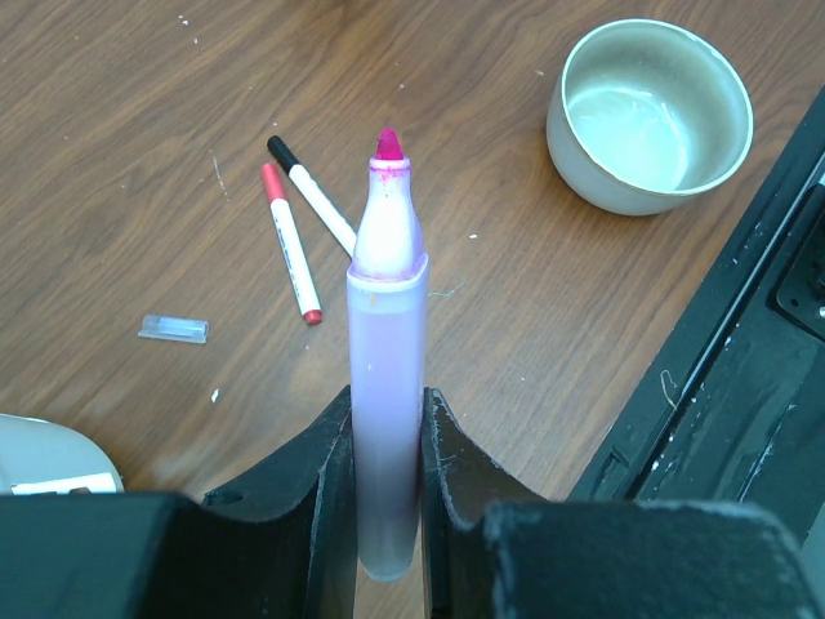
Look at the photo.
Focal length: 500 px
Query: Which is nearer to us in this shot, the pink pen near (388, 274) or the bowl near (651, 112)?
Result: The pink pen is nearer the lens.
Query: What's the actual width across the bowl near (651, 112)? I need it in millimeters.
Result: 146 mm or so.
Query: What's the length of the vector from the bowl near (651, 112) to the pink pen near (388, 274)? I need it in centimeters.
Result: 41.0 cm
